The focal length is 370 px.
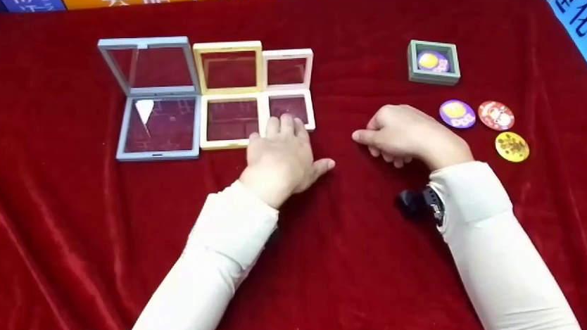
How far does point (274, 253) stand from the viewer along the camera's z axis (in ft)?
1.447

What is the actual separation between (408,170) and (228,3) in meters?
0.425

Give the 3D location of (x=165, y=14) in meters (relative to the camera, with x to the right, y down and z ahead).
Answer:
(-0.225, -0.265, 0.626)

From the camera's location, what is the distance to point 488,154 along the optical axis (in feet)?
1.718

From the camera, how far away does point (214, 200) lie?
0.371 meters

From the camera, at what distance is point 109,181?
0.464 m

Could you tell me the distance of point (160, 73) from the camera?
576 mm

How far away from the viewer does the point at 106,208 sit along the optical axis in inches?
17.57

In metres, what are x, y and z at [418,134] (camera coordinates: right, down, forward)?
(0.140, -0.035, 0.433)

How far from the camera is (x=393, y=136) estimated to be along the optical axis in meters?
0.448

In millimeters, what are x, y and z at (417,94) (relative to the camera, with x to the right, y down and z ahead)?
(184, -105, 566)

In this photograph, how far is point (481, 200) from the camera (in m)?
0.389

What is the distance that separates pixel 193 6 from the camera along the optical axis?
0.643 m

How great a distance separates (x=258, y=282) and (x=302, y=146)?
6.37 inches
